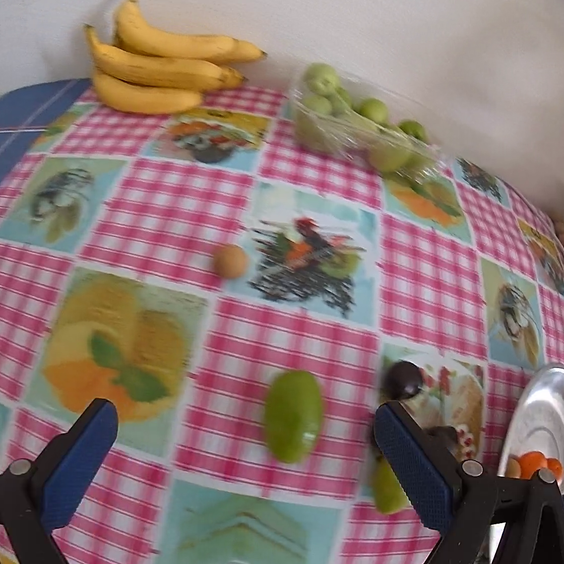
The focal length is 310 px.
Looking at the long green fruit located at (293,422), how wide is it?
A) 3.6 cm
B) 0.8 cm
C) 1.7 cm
A
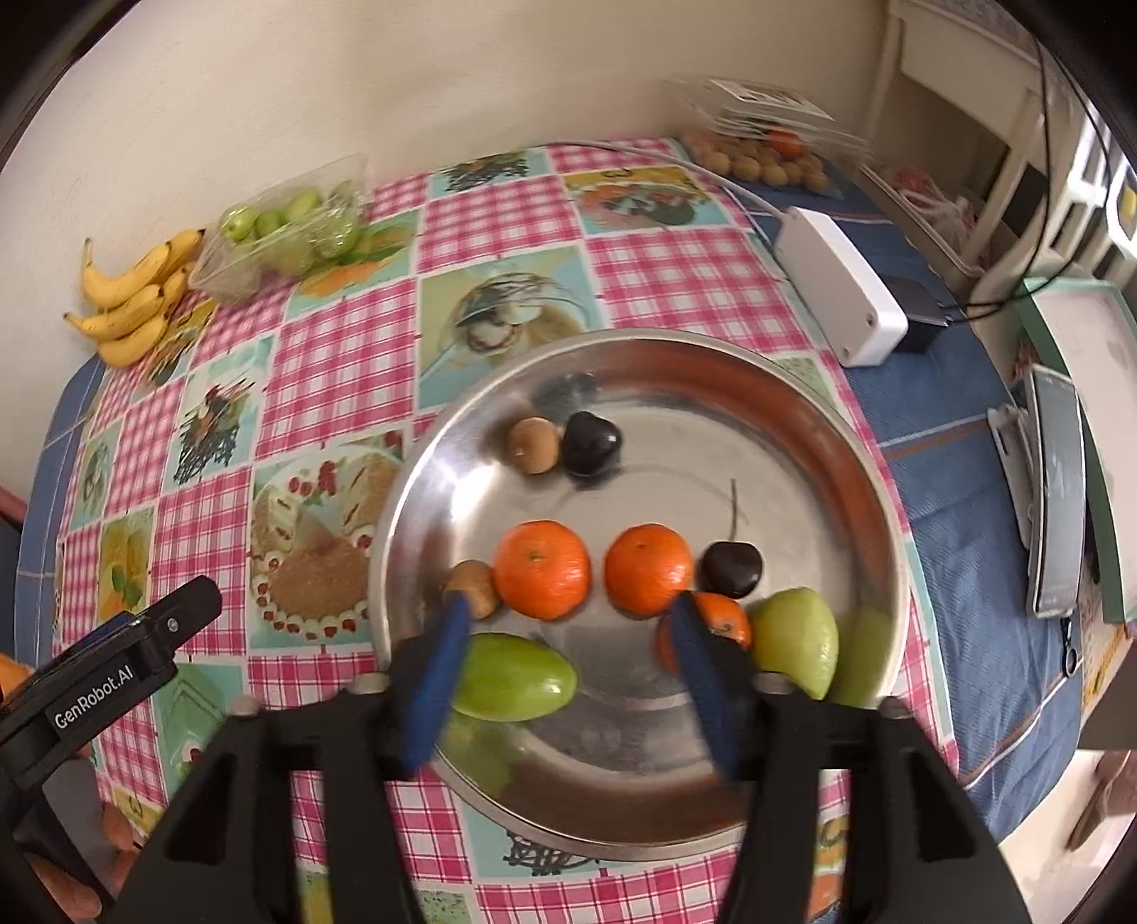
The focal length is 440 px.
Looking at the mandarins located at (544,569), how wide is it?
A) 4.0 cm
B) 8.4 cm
A
